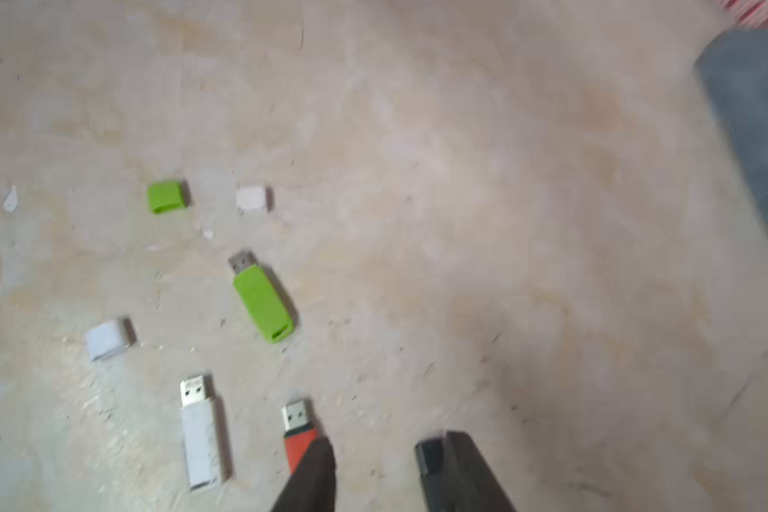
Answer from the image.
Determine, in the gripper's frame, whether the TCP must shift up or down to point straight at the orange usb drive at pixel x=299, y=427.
down
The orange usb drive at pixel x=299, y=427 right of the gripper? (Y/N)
N
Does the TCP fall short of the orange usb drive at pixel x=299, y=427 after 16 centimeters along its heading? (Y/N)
N
